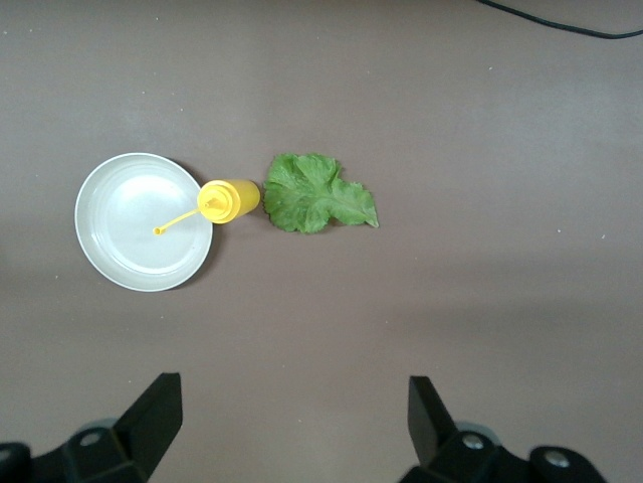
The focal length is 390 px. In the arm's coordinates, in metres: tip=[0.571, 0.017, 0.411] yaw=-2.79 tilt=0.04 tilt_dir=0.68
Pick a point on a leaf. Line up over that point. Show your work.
Leaf: at (306, 193)
Spot straight below the gripper: (324, 247)
Offset right in the image ~ -0.022 m
Offset up in the image ~ 0.079 m
Image right, in the arm's axes = (cos(yaw), sin(yaw)) = (cos(-2.79), sin(-2.79)) = (-0.939, -0.344)
Image up, in the arm's axes = (-sin(yaw), cos(yaw)) = (0.344, -0.939)
Move = offset right * image right + offset up * image up = -0.022 * (-0.939, -0.344) + 0.079 * (0.344, -0.939) = (0.048, -0.067) m
Target = tip + move = (0.571, 0.017) + (0.048, -0.067) = (0.619, -0.050) m
Distance to move = sqrt(0.048**2 + (-0.067)**2) = 0.082 m
Lined up before moving (within 0.02 m)? 0.082 >= 0.02, so no
